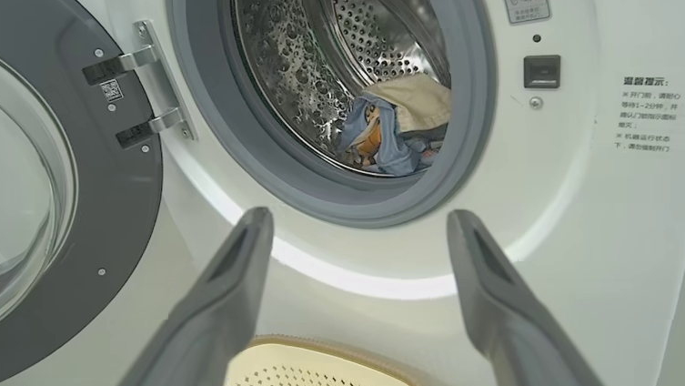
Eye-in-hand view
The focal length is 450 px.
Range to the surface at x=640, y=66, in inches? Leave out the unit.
8.7
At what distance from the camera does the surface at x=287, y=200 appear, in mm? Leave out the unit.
457
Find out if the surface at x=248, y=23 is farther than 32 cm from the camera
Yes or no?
yes
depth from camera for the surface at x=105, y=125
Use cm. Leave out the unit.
41.8
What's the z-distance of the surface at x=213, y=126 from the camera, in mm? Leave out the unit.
451
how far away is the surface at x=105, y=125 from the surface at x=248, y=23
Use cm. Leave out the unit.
24.0
